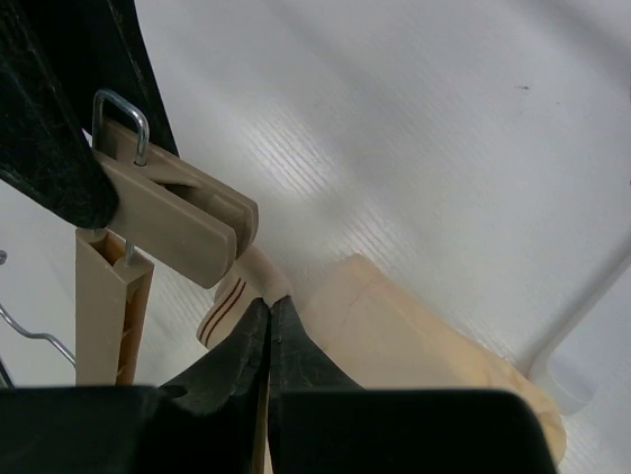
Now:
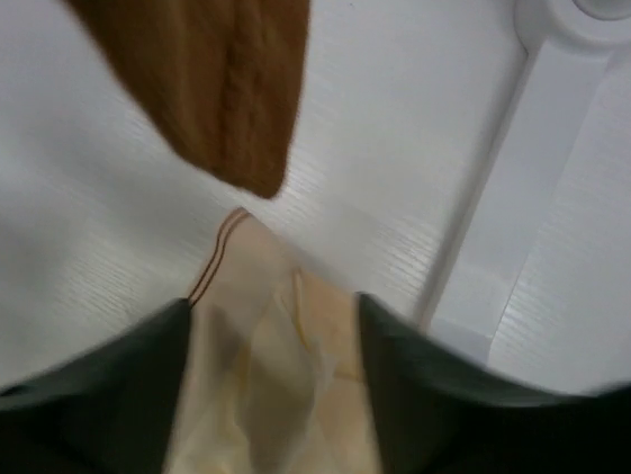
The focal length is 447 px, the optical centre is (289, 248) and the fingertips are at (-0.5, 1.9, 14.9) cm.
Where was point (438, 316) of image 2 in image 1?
[557, 354]
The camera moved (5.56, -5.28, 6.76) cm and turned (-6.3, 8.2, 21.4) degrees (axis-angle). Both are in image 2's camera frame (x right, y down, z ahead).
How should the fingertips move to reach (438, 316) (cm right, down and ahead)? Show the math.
Same point in image 1: (557, 354)
Lens distortion: small
With the camera's turn undone = (557, 354) rotated by (6.3, -8.2, -21.4) degrees = (485, 214)
Shift in y = 214 - 316 = -102 px
Pixels from centre = 214 - 248 = -34 px
Depth = (focal length * move down - pixels from centre * move ahead) / shift = (447 * (-5.28) - (-34) * 6.76) / (-102) = (-2360.16 - (-229.84)) / (-102) = -2130.32 / (-102) = 20.9 cm
Right of the camera = (x - centre x) * depth / focal length = (438 - 289) * 20.9 / 447 = 7.0 cm
Down from the camera = (y - centre y) * depth / focal length = (316 - 248) * 20.9 / 447 = 3.2 cm
Offset = (right, down, depth) - fingertips = (7.0, 3.2, 20.9) - (-0.5, 1.9, 14.9) = (7.5, 1.3, 6.0) cm
Would closing now pinch that exact spot? no
